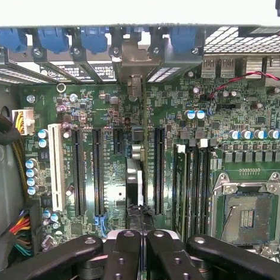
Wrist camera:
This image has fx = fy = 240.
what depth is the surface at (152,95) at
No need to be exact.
About 23 cm
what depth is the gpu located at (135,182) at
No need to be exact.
About 18 cm
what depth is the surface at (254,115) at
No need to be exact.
About 24 cm
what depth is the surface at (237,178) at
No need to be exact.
About 25 cm
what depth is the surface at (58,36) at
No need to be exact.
About 11 cm
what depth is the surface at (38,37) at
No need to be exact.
About 11 cm
